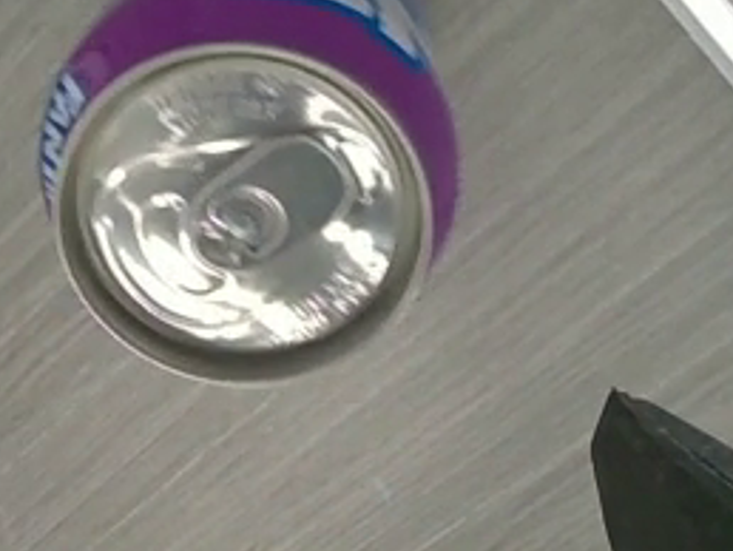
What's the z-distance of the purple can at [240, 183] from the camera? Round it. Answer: Around 16 centimetres.
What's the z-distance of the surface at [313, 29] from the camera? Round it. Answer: Around 15 centimetres.
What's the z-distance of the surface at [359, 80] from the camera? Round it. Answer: Around 15 centimetres.
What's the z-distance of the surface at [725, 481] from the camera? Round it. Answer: Around 11 centimetres.
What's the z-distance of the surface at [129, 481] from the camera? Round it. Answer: Around 32 centimetres.
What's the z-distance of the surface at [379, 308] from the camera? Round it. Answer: Around 17 centimetres.
